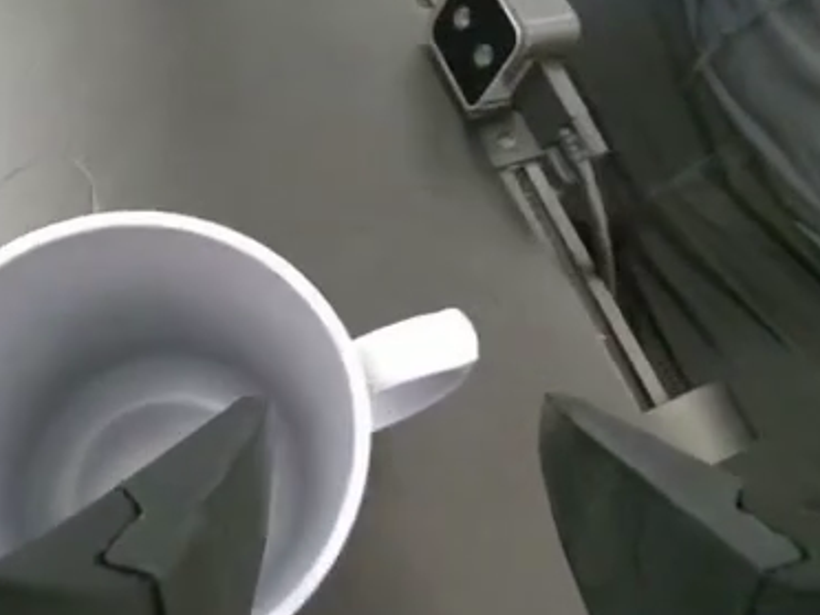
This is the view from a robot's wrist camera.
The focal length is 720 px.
depth to the handle located at [419, 351]: 6 inches
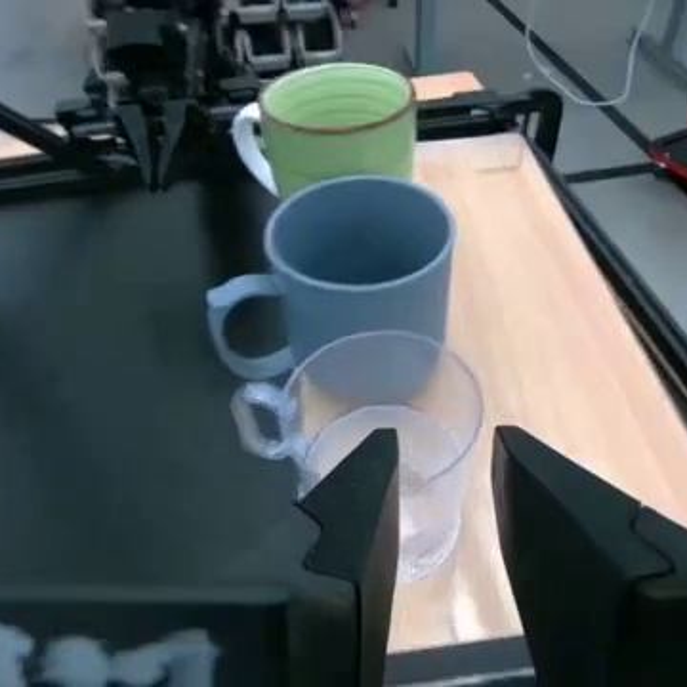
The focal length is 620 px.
depth to the cup located at [329, 413]: 10 inches
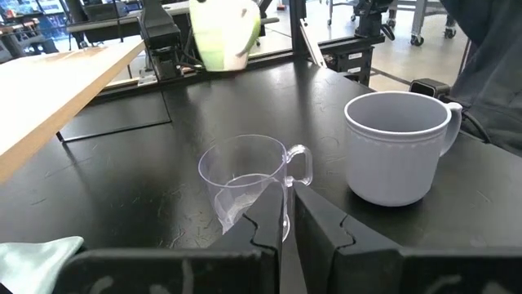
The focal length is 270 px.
depth to the light blue cloth located at [31, 261]: 9 inches
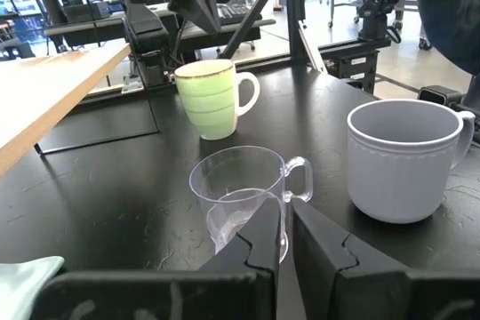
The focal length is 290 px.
depth to the light blue cloth located at [8, 284]: 9 inches
